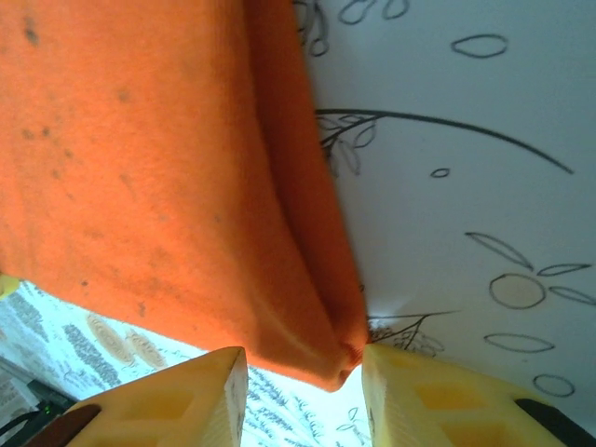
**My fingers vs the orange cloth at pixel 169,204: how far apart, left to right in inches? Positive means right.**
-1.3

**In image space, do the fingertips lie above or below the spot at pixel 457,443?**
above

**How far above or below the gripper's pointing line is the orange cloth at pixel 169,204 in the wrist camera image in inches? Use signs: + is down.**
-1.5

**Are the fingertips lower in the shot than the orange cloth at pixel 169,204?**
yes

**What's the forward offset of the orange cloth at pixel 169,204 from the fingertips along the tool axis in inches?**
0.6

